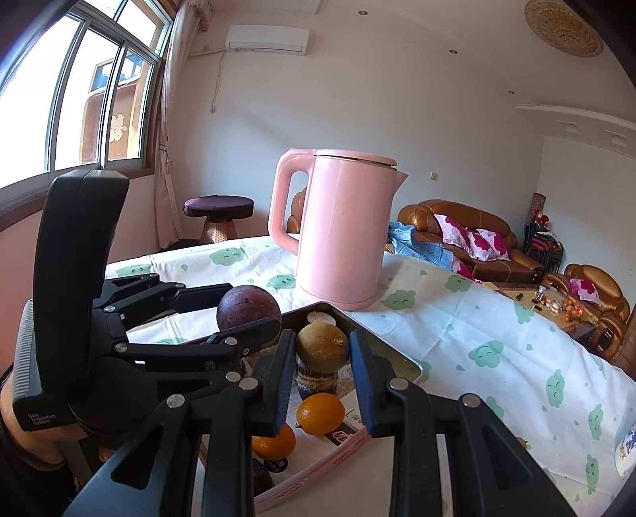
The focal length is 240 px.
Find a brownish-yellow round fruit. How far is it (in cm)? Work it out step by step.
Position in the image: (321, 345)
Opposite edges: (314, 370), (331, 325)
Apparent span = √((331 − 314)² + (370 − 325)²) = 48 px
True span ≈ 2.4 cm
Distance = focal length × true span ÷ apparent span = 240 × 2.4 ÷ 48 = 12.0 cm
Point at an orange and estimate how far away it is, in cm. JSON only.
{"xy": [321, 411], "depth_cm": 16.8}
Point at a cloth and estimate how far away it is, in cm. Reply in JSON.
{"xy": [440, 334], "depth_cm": 32.9}
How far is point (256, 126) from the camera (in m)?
1.980
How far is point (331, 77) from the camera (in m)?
1.872
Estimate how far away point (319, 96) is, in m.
1.955
